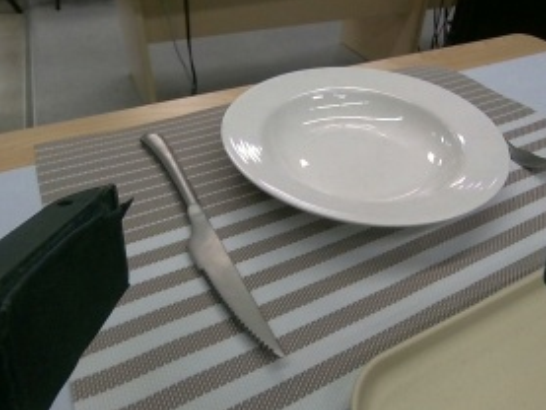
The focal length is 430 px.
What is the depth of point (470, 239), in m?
0.289
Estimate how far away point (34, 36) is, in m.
2.363
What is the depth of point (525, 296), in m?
0.246
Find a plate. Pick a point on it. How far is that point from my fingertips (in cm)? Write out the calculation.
Where the fingertips would meet: at (327, 200), depth ≈ 11.2 cm
Plate: at (365, 142), depth ≈ 36.2 cm
Ahead = object depth - fingertip depth = 36.2 - 11.2 = 25.0 cm
Right of the fingertips ≈ 5.4 cm
Down from the fingertips ≈ -4.5 cm
Total distance = √(ahead² + right² + down²) = √(25.0² + 5.4² + (-4.5)²) = 26.0 cm
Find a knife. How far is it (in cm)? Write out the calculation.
Pixel: (211, 253)
Edge pixels: (191, 258), (222, 241)
Size in pixels = √((222 - 191)² + (258 - 241)²) = 35 px
True size ≈ 2.2 cm
Distance from the camera = focal length · true size / size in pixels = 430 · 2.2 / 35 = 27.0 cm
